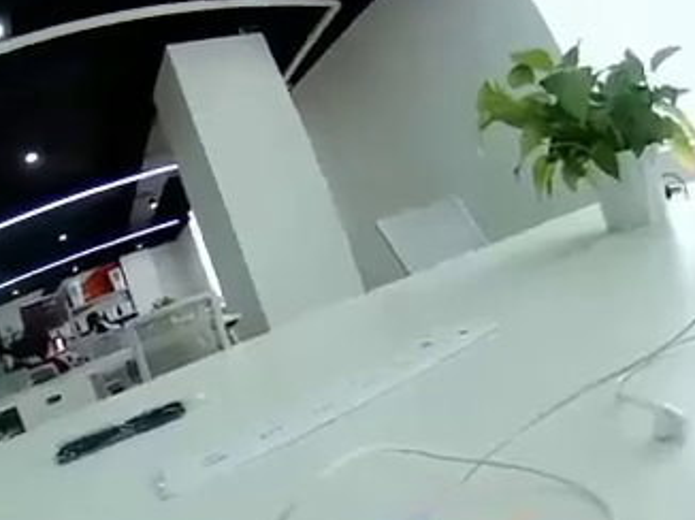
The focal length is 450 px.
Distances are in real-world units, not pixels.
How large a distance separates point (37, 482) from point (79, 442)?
3.72 inches

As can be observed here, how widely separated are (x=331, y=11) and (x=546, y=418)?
11.580 feet

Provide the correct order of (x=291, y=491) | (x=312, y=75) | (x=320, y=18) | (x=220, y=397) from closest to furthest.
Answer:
(x=291, y=491) < (x=220, y=397) < (x=320, y=18) < (x=312, y=75)

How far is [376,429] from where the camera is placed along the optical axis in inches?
9.95

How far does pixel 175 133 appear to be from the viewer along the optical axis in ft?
9.666

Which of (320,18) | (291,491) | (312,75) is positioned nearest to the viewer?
(291,491)

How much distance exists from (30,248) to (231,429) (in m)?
5.377

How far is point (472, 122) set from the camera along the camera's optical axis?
2635 millimetres

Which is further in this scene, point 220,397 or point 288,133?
point 288,133

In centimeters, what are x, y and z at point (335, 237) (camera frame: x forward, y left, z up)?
(302.4, 7.6, 14.9)

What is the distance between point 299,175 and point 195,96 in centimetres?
86.9

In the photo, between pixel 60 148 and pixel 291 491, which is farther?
pixel 60 148

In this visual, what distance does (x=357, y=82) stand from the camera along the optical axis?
330.1 cm

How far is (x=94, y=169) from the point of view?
4.023 m

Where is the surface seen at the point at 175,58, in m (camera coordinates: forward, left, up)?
(2.662, 1.063, 1.403)

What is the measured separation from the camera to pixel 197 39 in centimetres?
300.7

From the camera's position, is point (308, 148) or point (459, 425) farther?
point (308, 148)

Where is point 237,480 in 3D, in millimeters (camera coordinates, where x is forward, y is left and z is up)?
(231, 61, -127)

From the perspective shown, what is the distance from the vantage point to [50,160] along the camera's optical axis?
3494 mm

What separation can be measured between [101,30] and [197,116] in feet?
3.191

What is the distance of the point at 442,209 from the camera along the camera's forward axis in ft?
5.004

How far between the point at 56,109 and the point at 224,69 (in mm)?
1461

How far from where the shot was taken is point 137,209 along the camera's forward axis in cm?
470.4
